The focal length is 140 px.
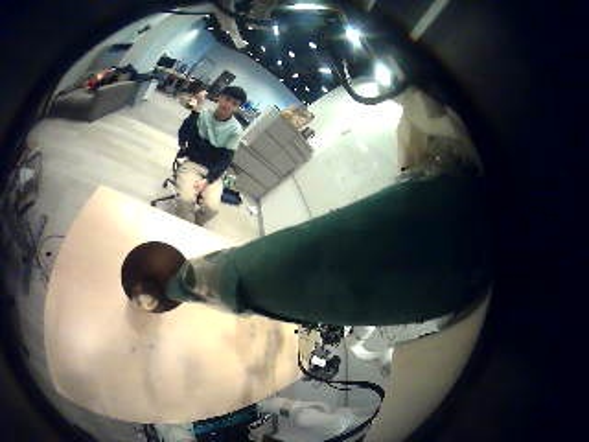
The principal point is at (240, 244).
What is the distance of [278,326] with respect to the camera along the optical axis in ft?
2.144

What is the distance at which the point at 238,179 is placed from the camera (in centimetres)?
219.5

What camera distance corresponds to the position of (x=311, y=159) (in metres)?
1.730

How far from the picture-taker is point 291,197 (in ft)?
6.185

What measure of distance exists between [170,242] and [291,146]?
2.107m

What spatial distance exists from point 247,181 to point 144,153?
1642mm

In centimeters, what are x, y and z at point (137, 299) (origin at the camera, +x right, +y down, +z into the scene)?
(-17.6, 9.0, 18.4)

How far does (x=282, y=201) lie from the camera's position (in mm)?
2014

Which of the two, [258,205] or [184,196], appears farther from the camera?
[258,205]

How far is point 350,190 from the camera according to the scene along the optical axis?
117.3 centimetres

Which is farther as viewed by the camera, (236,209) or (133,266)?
(236,209)

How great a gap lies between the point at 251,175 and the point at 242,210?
0.622 m

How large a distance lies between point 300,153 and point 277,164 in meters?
0.413

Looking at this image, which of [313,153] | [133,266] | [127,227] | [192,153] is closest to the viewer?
[133,266]

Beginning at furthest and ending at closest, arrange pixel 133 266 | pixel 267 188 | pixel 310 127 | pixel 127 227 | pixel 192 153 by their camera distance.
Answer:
pixel 267 188 > pixel 310 127 > pixel 192 153 > pixel 127 227 > pixel 133 266

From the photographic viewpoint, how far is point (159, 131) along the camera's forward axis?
166.7 centimetres

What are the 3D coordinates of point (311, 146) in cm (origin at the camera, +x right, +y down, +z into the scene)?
(105.0, -150.5, 166.9)

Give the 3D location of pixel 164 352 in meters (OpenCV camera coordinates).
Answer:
(-0.228, 0.315, 0.300)

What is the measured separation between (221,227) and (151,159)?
132.7 cm

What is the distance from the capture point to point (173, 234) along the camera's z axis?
1.613 ft

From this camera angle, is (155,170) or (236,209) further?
(236,209)

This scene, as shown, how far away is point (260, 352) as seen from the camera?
50.9 cm

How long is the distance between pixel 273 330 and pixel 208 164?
1.243m
